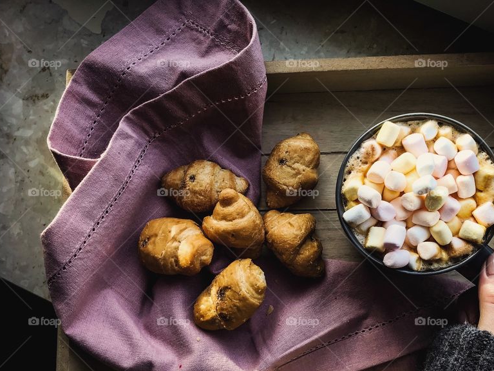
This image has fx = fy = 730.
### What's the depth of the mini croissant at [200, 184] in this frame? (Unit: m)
0.514

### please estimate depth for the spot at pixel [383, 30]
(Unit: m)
0.567

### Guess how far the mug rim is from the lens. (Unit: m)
0.491

